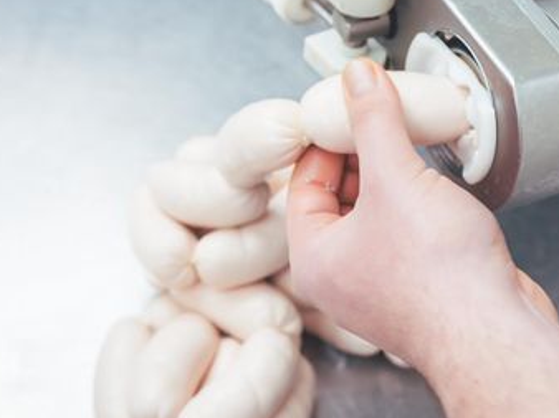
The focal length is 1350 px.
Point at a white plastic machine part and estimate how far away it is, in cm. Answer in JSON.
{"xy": [477, 103], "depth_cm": 68.0}
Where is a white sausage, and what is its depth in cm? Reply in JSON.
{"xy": [415, 98], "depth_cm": 68.4}
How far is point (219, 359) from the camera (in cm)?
80.7
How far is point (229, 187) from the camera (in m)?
0.778
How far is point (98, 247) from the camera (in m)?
0.867
